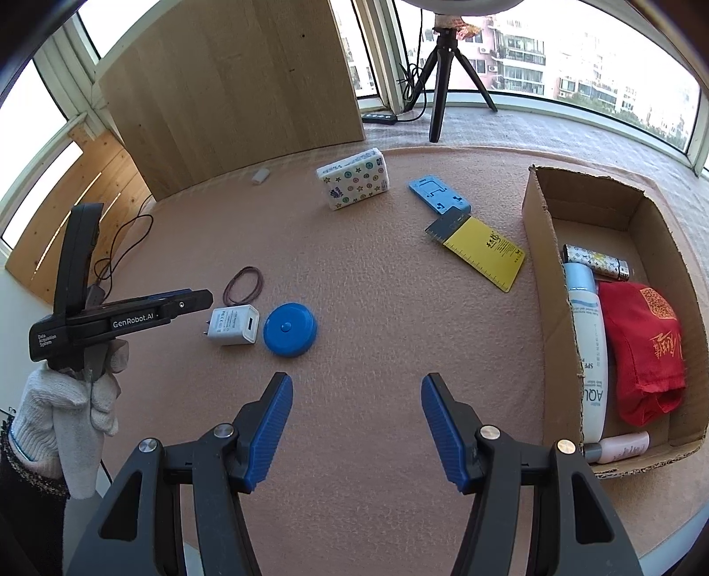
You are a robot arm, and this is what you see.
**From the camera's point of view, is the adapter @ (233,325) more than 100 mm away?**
Yep.

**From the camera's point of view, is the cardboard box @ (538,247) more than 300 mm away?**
Nope.

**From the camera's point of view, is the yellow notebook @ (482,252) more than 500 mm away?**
Nope.

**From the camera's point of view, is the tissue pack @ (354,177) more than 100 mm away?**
Yep.

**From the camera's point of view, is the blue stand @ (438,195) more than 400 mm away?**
Nope.

